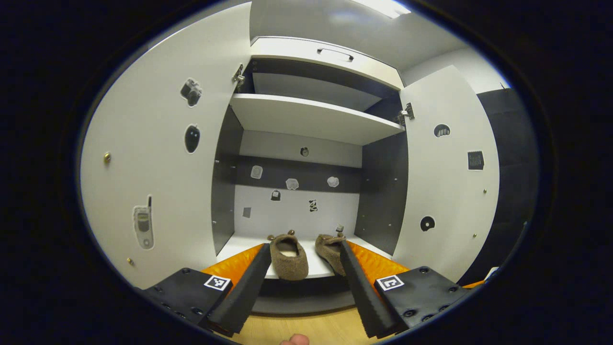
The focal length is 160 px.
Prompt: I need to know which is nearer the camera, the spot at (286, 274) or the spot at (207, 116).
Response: The spot at (207, 116)

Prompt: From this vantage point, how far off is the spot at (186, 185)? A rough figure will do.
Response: Around 20 centimetres

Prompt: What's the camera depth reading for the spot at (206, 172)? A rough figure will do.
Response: Around 28 centimetres

